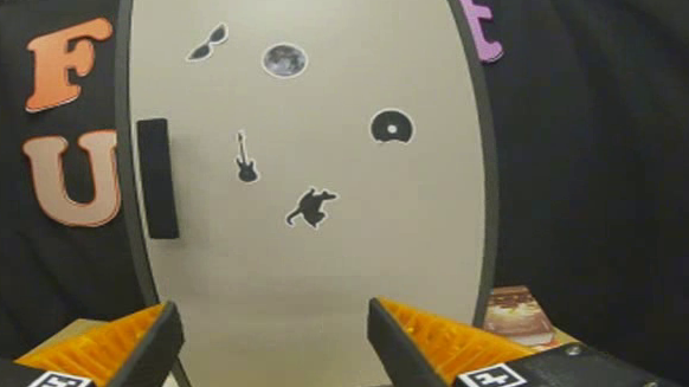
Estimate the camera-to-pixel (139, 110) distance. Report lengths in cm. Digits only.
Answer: 30.2
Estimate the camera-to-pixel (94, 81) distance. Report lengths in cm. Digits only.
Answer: 80.7
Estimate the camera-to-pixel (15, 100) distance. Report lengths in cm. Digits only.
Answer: 70.7
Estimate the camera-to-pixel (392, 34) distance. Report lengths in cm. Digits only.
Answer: 33.1
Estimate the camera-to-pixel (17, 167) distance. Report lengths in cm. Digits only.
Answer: 74.6
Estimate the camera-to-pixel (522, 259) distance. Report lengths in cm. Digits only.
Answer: 107.8
